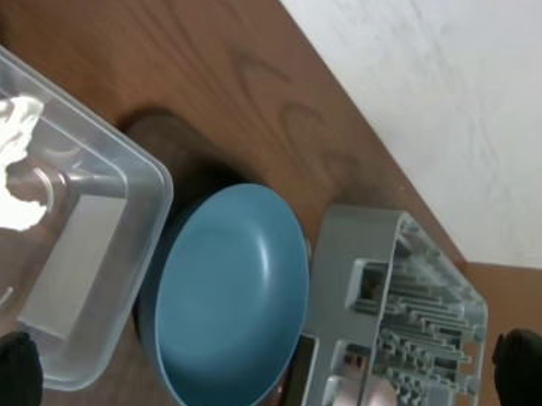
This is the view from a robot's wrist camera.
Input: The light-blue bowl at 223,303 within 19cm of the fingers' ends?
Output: No.
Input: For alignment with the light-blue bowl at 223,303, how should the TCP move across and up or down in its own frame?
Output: Left: 4.1cm / down: 24.0cm.
